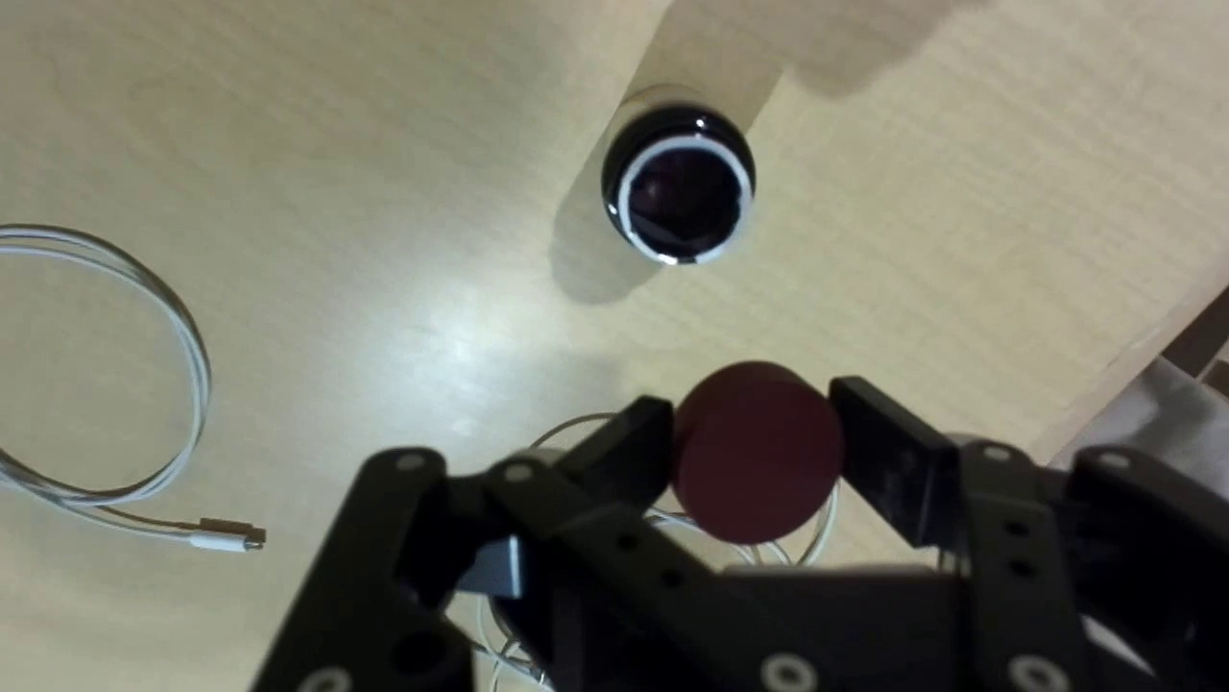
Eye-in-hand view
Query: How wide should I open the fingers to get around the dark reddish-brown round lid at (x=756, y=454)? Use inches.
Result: 1.5 in.
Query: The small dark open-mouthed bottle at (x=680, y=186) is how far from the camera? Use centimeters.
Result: 19.6 cm.
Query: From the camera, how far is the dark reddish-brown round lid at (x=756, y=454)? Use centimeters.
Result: 15.6 cm.
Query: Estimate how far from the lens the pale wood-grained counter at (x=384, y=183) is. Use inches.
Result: 11.0 in.
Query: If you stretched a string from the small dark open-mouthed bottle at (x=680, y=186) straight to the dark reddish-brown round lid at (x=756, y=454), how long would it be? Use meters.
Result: 0.081 m.
